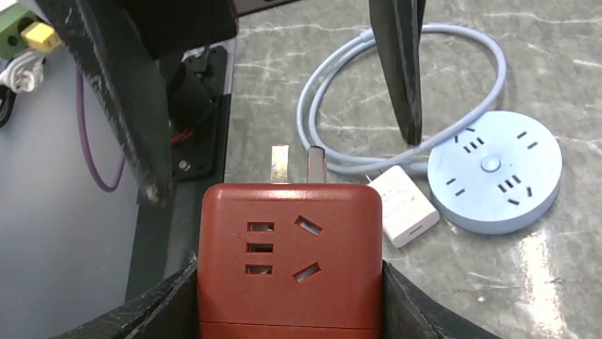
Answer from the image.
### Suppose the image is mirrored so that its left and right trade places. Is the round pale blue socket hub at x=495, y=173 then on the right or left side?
left

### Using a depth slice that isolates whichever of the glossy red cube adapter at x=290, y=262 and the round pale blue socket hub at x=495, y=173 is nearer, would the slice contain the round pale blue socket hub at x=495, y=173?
no

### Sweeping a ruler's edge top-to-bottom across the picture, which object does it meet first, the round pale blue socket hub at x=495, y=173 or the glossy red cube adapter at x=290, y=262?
the round pale blue socket hub

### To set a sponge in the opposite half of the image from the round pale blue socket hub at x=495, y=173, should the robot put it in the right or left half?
left

